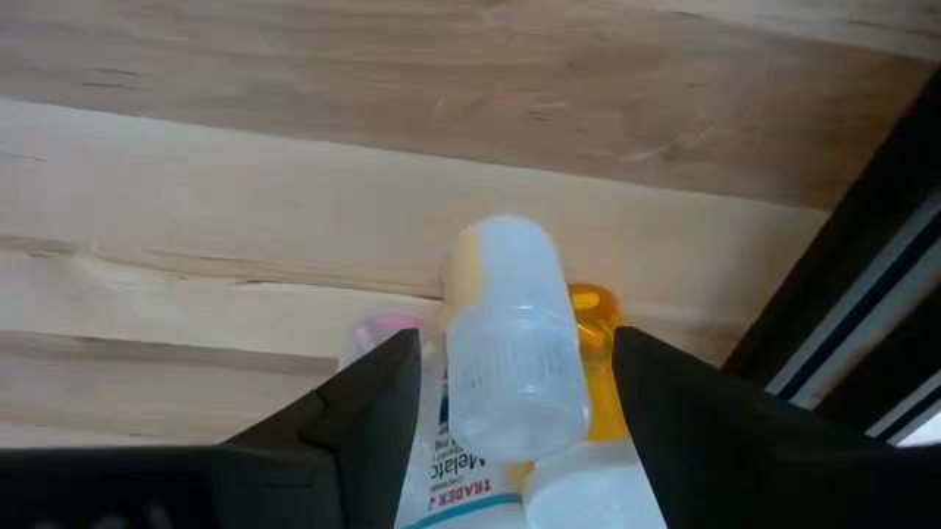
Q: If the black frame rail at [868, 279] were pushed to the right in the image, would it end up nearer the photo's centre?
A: No.
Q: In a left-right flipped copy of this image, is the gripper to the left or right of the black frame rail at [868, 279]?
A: Right.
